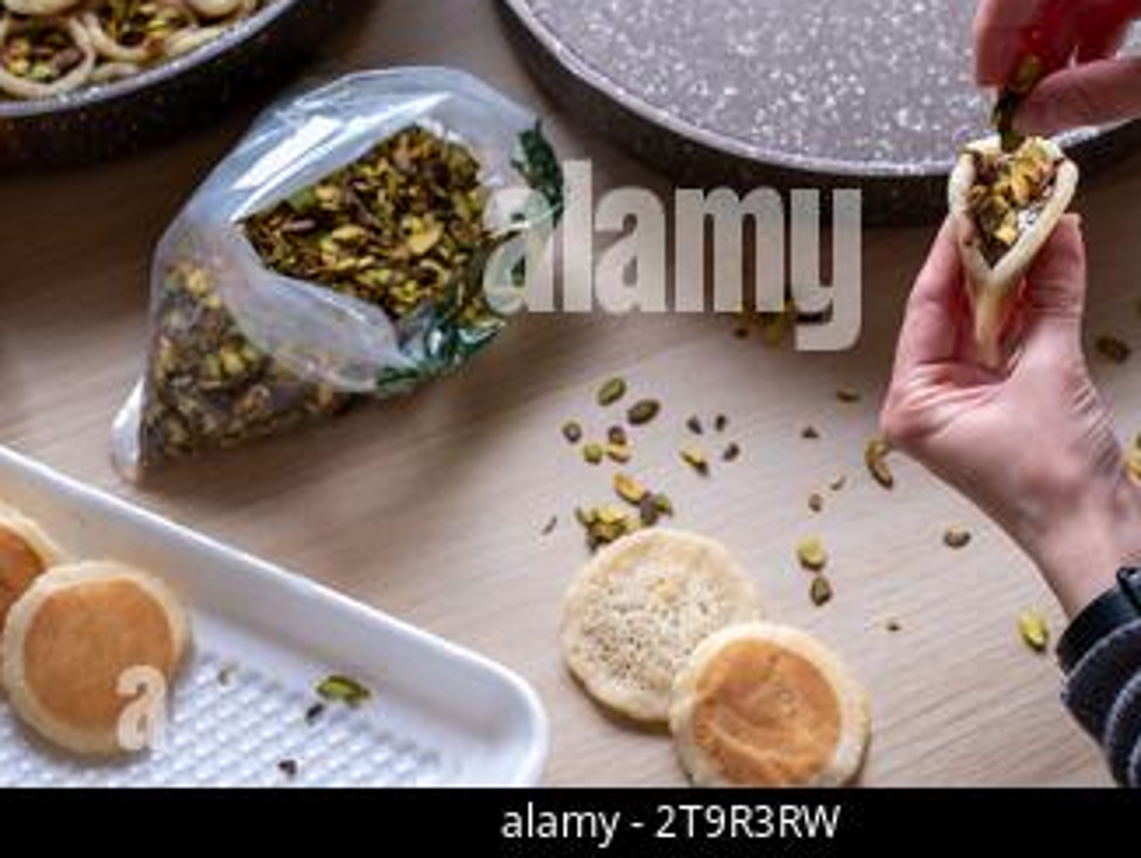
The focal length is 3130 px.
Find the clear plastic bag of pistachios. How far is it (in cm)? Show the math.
Position in the image: (337, 260)
Edges: (113, 439), (530, 113)
Size in the image = sqrt((530 - 113)**2 + (439 - 113)**2) = 529 px
Actual size ~ 16.9 cm
Distance from the camera = focal length * actual size / size in the image = 3130 * 16.9 / 529 = 100.0 cm
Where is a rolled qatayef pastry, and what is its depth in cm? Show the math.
Position in the image: (1006, 225)
Edges: (981, 358), (1030, 138)
Size in the image = sqrt((1030 - 981)**2 + (358 - 138)**2) = 225 px
Actual size ~ 6.8 cm
Distance from the camera = focal length * actual size / size in the image = 3130 * 6.8 / 225 = 94.6 cm
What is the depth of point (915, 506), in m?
1.014
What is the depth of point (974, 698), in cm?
98.8
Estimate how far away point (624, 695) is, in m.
0.978
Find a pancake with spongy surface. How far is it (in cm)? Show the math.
Position in the image: (649, 618)
Edges: (582, 684), (719, 544)
Size in the image = sqrt((719 - 582)**2 + (684 - 544)**2) = 196 px
Actual size ~ 6.2 cm
Distance from the camera = focal length * actual size / size in the image = 3130 * 6.2 / 196 = 99.0 cm
